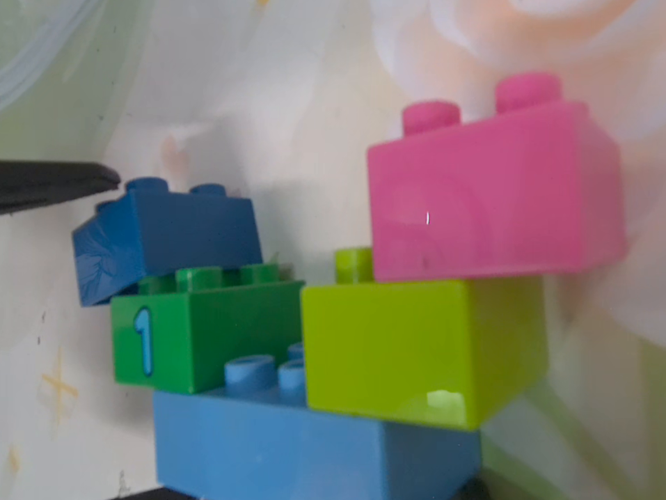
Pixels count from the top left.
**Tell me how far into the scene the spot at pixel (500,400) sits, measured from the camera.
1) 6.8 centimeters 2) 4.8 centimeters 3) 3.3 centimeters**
1

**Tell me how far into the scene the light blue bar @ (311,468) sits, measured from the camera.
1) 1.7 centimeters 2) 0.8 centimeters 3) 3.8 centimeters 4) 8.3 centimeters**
4

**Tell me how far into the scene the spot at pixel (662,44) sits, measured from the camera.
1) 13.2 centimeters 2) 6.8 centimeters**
2

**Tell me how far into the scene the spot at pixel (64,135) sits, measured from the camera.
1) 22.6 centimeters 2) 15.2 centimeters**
1

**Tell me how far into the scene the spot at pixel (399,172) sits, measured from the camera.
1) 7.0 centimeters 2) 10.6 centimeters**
1

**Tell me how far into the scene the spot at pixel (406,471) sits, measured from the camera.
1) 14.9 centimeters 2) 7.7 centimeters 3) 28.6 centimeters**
2

